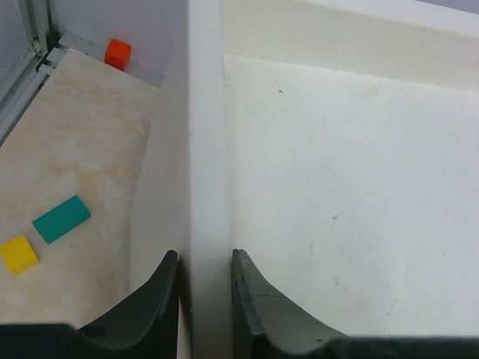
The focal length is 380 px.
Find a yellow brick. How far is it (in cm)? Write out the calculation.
Pixel: (15, 249)
Endpoints: (10, 240), (25, 270)
Size in pixels = sqrt((25 - 10)^2 + (270 - 240)^2) = 34 px
True size: about 3.0 cm
Depth = focal length * true size / size in pixels = 380 * 3.0 / 34 = 33.5 cm
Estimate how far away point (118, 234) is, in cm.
39.1
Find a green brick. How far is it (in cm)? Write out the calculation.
Pixel: (69, 214)
Endpoints: (39, 233), (84, 205)
Size in pixels = sqrt((84 - 39)^2 + (233 - 205)^2) = 53 px
True size: about 5.0 cm
Depth = focal length * true size / size in pixels = 380 * 5.0 / 53 = 35.8 cm
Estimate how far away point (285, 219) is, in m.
0.174
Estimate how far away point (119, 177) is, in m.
0.412
